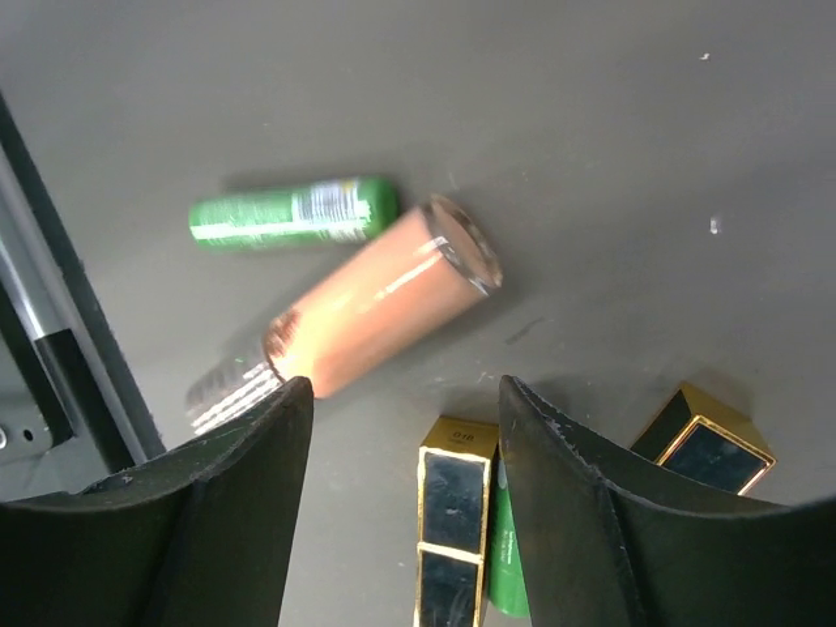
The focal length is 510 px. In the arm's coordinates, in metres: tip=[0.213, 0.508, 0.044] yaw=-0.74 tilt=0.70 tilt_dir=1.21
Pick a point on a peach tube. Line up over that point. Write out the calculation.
Peach tube: at (379, 307)
Going straight down, the gripper lands at: (429, 360)
Gap right in the image ≈ -0.007 m
Gap up in the image ≈ 0.023 m
Image right, in the arm's axes = (cos(yaw), sin(yaw)) = (cos(-0.74), sin(-0.74)) = (0.738, -0.674)
Image up, in the arm's axes = (-sin(yaw), cos(yaw)) = (0.674, 0.738)
Move = gap right · image right + gap up · image up = -0.007 · (0.738, -0.674) + 0.023 · (0.674, 0.738) = (0.010, 0.022) m
Target = tip + move = (0.213, 0.508) + (0.010, 0.022) = (0.223, 0.530) m
Distance to move = √(0.010² + 0.022²) = 0.024 m
Lined up already (within 0.02 m)? 0.024 ≥ 0.02, so no
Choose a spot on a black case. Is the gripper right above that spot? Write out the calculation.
Black case: at (456, 503)
Going straight down, the gripper lands at: (429, 360)
Gap right in the image ≈ 0.016 m
Gap up in the image ≈ -0.040 m
Image right, in the arm's axes = (cos(yaw), sin(yaw)) = (cos(-0.74), sin(-0.74)) = (0.738, -0.674)
Image up, in the arm's axes = (-sin(yaw), cos(yaw)) = (0.674, 0.738)
Move = gap right · image right + gap up · image up = 0.016 · (0.738, -0.674) + (-0.040) · (0.674, 0.738) = (-0.015, -0.040) m
Target = tip + move = (0.213, 0.508) + (-0.015, -0.040) = (0.198, 0.468) m
Distance to move = √((-0.015)² + (-0.040)²) = 0.043 m
Lined up (within 0.02 m)? 0.043 ≥ 0.02, so no
